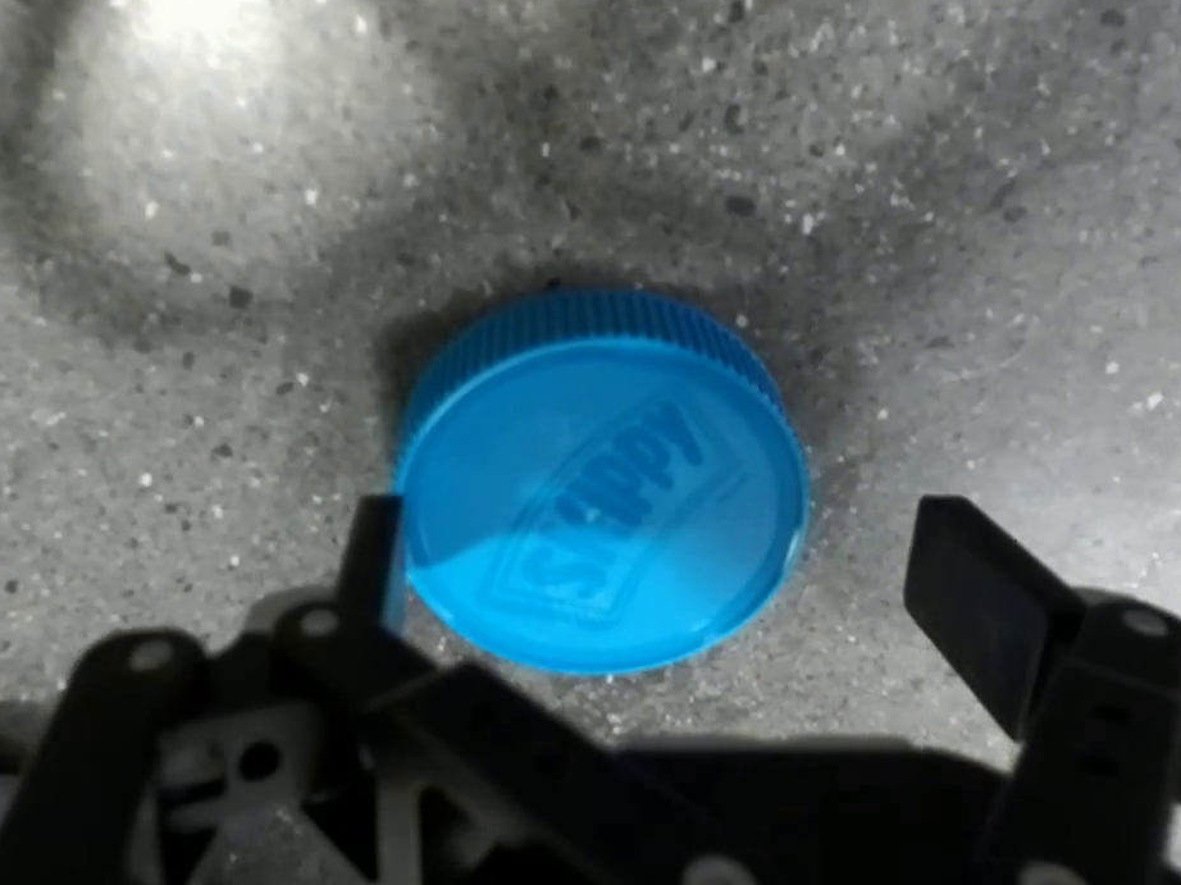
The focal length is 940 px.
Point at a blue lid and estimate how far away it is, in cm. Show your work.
Position in the image: (603, 466)
Edge pixels: (396, 481), (807, 481)
Size in pixels = 807 - 396 = 411 px
Actual size: about 6.8 cm
Distance from the camera = focal length * actual size / size in pixels = 940 * 6.8 / 411 = 15.6 cm
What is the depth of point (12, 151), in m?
0.149
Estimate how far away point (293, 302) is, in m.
0.160
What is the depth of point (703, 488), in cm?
15.7
